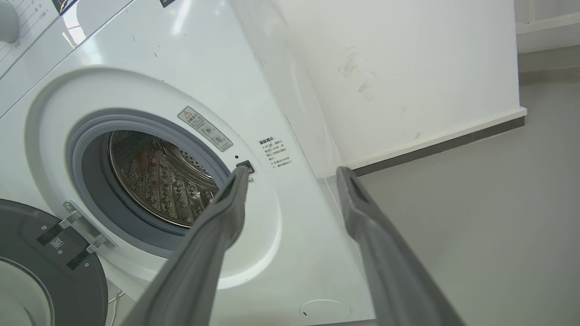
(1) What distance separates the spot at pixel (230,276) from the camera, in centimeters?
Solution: 50.4
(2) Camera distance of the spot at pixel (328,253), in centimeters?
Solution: 40.2
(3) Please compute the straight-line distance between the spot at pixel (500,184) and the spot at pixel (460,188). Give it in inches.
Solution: 4.2
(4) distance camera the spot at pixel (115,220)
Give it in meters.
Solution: 0.475
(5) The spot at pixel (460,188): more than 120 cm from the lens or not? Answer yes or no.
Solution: no
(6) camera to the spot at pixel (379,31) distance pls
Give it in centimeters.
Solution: 73.4
